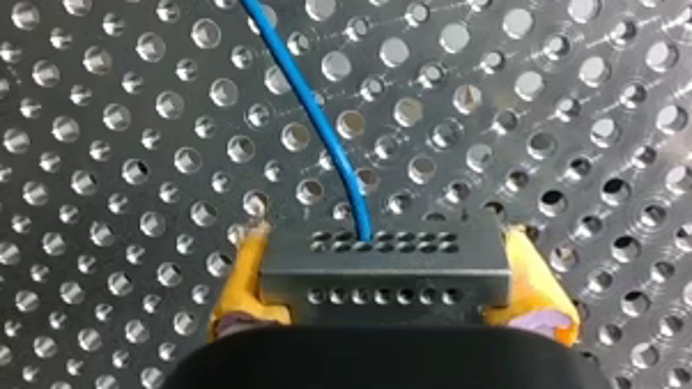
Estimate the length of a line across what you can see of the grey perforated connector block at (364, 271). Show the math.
Actual size ≈ 4.1 cm
Edge pixels: (263, 271), (509, 271)
Apparent size = 509 − 263 = 246 px
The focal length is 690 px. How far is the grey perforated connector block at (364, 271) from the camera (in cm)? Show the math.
Distance = focal length × actual size ÷ apparent size = 690 × 4.1 ÷ 246 = 11.5 cm
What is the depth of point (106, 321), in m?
0.265
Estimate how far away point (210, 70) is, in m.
0.234
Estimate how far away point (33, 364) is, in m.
0.275
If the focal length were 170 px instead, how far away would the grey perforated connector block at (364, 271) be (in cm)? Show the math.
Distance = focal length × actual size ÷ apparent size = 170 × 4.1 ÷ 246 = 2.8 cm
